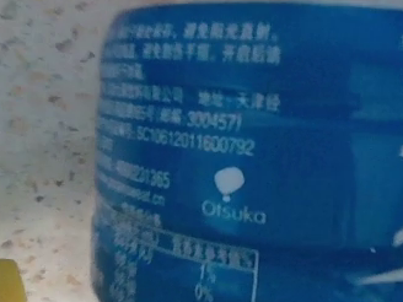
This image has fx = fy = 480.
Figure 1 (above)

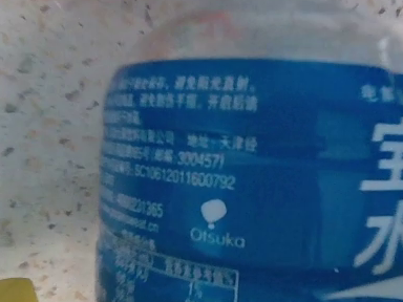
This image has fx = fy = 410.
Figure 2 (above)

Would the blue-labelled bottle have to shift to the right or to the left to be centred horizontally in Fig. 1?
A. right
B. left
B
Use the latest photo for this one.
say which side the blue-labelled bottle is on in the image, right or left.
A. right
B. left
A
